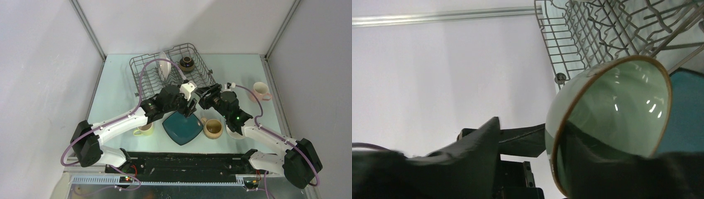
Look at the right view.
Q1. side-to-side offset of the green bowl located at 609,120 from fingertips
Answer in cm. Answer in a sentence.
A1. The left/right gap between the gripper fingers and the green bowl located at 609,120 measures 7.5 cm right.

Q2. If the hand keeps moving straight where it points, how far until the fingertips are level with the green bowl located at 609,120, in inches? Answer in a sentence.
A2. The axial distance from the jaws to the green bowl located at 609,120 is 0.4 in.

